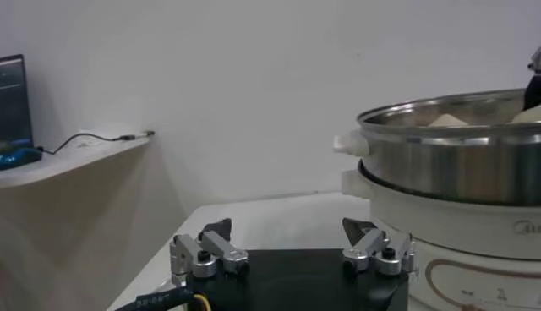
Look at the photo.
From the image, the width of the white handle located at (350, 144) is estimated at 1.8 inches.
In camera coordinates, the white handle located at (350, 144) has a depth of 14.1 inches.
